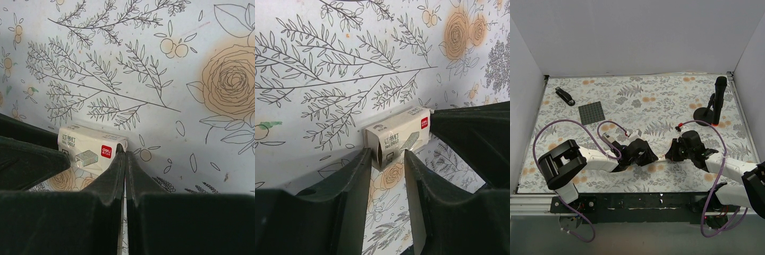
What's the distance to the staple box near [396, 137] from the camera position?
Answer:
Estimated at 14.6 cm.
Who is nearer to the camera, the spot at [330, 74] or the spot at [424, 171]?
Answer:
The spot at [424, 171], it seems.
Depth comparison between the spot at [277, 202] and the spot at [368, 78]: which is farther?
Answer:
It would be the spot at [368, 78].
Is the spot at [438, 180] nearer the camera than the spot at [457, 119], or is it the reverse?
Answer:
The closer one is the spot at [438, 180].
